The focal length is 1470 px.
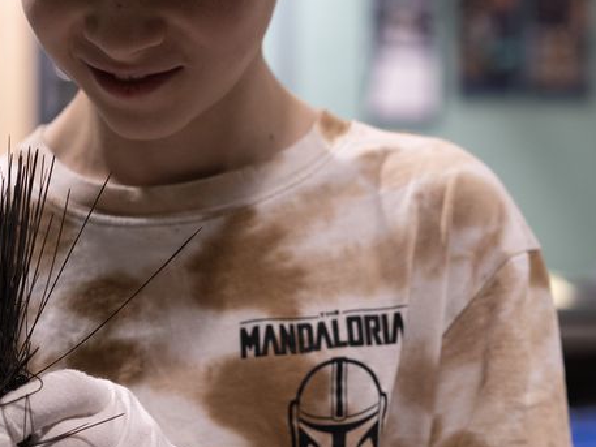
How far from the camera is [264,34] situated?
0.96 meters

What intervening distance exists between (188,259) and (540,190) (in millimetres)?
2568

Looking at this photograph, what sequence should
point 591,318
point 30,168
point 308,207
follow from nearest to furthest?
point 30,168, point 308,207, point 591,318

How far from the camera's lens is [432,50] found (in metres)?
3.36

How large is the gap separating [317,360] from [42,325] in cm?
19

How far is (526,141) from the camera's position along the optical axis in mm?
3483

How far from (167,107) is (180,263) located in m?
0.14

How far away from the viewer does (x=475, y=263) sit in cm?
101

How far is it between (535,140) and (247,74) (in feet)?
8.28

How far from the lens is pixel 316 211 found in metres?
1.03

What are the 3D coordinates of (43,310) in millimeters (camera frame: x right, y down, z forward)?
(-176, 61, 1011)

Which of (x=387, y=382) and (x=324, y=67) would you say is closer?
(x=387, y=382)

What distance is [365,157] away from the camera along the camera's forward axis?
106cm

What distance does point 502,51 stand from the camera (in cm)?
345

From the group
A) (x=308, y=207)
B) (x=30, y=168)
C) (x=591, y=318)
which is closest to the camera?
(x=30, y=168)

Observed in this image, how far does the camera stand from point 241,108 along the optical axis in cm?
104

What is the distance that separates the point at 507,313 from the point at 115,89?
0.30 meters

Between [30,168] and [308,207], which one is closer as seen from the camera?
[30,168]

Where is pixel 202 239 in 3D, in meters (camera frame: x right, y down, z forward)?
(-0.07, 0.01, 1.01)

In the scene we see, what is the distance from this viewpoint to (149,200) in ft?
3.34

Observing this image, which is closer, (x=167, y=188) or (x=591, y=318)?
(x=167, y=188)

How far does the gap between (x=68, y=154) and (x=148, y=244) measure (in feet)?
0.35

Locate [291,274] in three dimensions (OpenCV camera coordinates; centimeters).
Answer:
(0, 3, 101)
